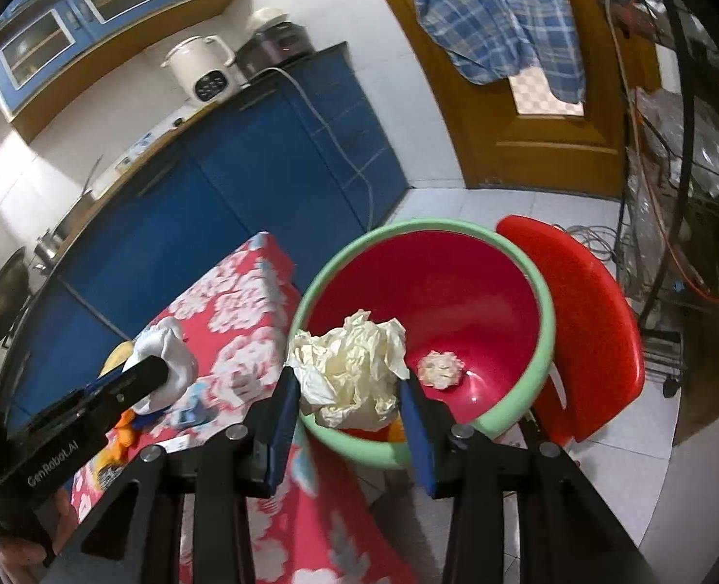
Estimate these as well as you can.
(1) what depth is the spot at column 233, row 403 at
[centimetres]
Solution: 24
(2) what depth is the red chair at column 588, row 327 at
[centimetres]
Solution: 25
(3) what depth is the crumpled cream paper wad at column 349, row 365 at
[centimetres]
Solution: 11
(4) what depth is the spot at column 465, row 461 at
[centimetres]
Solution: 6
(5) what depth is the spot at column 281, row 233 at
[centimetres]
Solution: 92
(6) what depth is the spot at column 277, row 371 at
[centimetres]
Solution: 25
